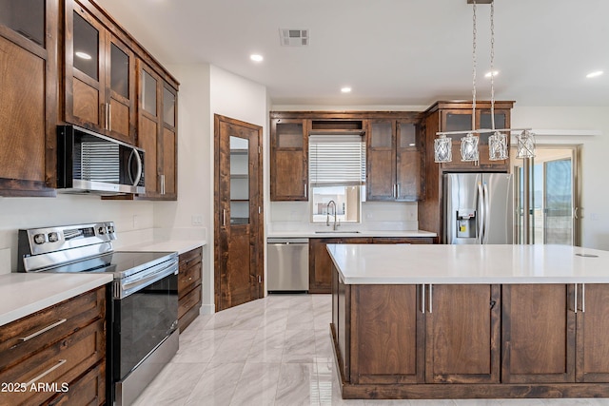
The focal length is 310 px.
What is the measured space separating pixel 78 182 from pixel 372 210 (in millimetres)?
4046

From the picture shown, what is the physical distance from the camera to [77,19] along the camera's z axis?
6.42 feet

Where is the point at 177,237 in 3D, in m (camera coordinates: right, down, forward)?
(-1.47, 0.40, 3.60)

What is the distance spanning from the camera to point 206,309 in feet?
11.7

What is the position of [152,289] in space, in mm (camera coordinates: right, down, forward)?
(-1079, 616, 2211)

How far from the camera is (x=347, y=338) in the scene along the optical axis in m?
1.93

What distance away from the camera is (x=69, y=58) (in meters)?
1.84

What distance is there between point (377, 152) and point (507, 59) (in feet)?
6.23

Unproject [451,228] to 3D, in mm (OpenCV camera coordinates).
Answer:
(1981, 346, 4191)

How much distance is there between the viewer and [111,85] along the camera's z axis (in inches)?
93.8

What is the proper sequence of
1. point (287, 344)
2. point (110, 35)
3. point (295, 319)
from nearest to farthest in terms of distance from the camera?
point (110, 35)
point (287, 344)
point (295, 319)

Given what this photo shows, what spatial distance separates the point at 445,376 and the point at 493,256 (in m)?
1.01

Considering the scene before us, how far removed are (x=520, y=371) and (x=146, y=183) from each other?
10.5ft

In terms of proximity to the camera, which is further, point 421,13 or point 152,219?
point 152,219

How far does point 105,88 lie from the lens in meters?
2.24

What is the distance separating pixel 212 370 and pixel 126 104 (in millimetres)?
2225

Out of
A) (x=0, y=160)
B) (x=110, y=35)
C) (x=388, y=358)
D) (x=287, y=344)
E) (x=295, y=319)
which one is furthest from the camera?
(x=295, y=319)

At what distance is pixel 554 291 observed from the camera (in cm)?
194

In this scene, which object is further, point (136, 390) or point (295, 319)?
point (295, 319)

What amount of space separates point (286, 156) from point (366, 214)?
160 cm

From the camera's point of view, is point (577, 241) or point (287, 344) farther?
point (577, 241)

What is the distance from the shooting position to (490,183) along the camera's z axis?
4.16m

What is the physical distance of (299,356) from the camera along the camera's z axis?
2607 millimetres
